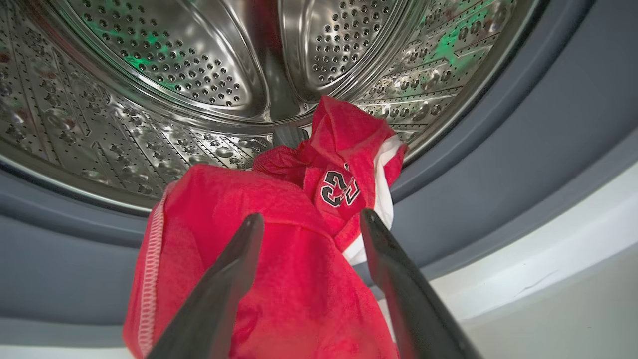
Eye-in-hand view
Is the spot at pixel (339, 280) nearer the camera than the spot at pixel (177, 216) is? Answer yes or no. Yes.
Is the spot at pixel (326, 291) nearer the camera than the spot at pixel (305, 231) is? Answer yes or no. Yes.
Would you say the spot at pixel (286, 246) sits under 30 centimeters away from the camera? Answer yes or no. Yes.
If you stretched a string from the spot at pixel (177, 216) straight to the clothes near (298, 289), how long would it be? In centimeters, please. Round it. 9 centimeters.
